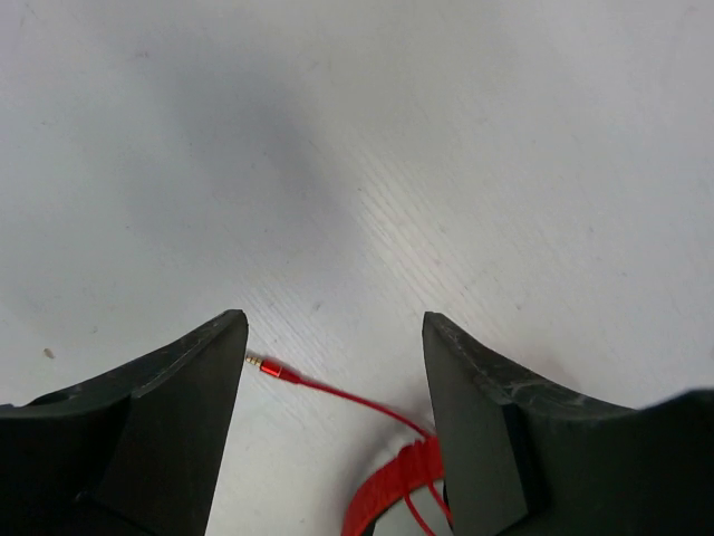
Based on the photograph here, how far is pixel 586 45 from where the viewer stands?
0.233 meters

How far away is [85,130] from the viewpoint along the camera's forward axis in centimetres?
22.2

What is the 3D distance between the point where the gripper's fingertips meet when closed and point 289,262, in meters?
0.105

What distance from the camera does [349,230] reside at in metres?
0.247

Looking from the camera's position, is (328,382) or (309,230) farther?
(328,382)

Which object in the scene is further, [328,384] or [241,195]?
[328,384]

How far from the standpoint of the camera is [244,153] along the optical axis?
9.13 inches

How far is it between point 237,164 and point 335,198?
0.055 m

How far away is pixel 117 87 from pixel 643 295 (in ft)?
1.065

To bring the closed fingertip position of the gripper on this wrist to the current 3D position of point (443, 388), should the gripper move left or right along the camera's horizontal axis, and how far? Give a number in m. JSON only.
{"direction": "right", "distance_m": 0.030}

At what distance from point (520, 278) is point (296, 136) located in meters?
0.154

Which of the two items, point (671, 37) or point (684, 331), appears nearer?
point (671, 37)

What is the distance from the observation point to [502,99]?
0.777 feet

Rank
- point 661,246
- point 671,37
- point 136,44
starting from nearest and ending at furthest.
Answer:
point 136,44, point 671,37, point 661,246

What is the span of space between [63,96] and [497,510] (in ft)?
0.841

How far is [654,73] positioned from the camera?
240 millimetres

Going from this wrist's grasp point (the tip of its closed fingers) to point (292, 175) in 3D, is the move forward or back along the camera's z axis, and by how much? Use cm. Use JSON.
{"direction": "forward", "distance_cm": 8.7}

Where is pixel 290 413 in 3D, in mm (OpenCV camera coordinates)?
(-36, 88, 271)

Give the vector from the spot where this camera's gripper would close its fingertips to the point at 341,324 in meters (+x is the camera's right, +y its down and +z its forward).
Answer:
(0.001, 0.014, 0.110)

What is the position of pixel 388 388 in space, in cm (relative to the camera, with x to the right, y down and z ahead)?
(2.5, 7.2, 27.3)

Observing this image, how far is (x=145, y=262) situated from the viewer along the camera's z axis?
0.791ft

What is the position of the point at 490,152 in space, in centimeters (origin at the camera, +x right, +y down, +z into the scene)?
(7.9, -6.7, 24.3)

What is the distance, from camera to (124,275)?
24.2 cm

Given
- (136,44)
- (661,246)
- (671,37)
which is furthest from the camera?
(661,246)

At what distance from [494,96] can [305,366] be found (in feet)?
0.614

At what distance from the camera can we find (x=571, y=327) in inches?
10.77

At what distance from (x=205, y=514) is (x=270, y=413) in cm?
15.9
